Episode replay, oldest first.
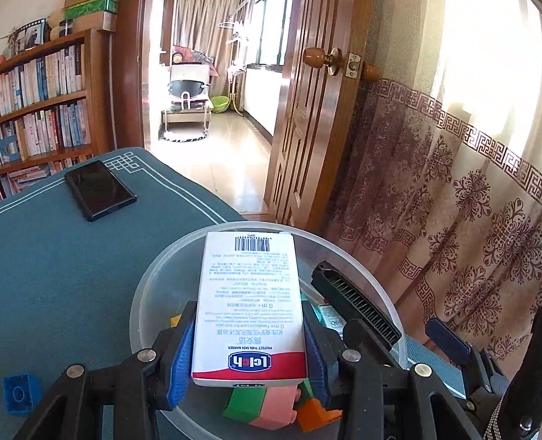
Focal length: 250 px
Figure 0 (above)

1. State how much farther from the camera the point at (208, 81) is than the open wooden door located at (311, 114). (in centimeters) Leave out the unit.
324.4
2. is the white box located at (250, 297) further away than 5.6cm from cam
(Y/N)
Y
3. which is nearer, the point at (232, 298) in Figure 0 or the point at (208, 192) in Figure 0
point at (232, 298) in Figure 0
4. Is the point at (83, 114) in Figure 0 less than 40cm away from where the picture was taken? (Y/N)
N
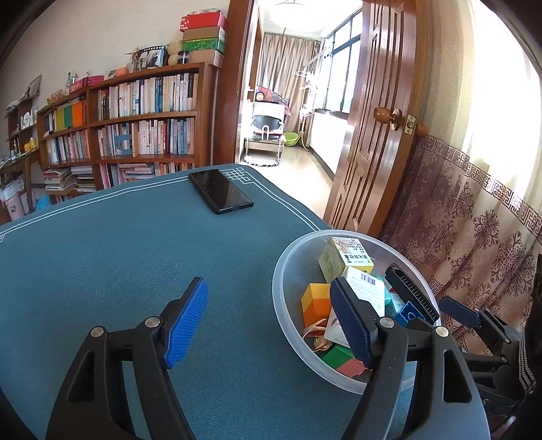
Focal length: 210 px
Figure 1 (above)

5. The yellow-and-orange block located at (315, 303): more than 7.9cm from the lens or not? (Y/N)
Y
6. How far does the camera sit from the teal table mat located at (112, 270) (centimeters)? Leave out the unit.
20.6
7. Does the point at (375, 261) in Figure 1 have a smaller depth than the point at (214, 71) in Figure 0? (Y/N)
Y
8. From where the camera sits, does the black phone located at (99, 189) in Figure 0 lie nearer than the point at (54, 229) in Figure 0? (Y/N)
N
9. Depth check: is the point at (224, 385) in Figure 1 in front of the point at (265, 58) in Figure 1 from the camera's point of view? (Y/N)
Y
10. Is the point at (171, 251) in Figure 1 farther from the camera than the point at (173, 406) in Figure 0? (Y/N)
Y
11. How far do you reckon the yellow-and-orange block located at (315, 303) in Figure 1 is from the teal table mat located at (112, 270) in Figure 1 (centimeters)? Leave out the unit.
24.4
